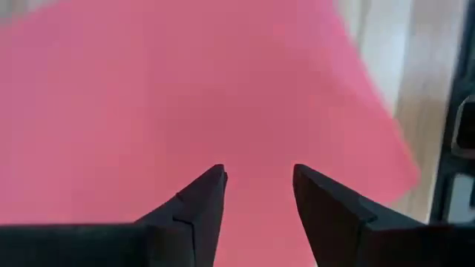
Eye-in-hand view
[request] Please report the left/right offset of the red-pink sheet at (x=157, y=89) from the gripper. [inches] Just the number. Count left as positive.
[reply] 2.4
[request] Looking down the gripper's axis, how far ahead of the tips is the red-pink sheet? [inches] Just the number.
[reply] 2.1
